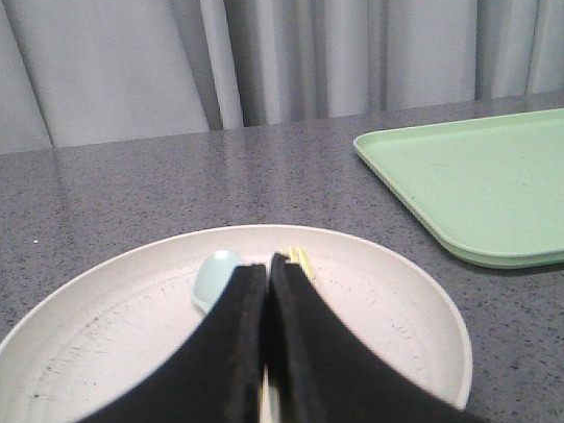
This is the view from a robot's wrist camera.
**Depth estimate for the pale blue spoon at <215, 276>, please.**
29.2 centimetres

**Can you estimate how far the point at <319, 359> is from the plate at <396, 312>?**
18.9 centimetres

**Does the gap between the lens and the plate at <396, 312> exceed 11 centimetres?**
yes

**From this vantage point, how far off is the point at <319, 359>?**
7.8 centimetres

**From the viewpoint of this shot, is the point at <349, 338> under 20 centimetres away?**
yes

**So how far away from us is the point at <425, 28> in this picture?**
62.5 centimetres

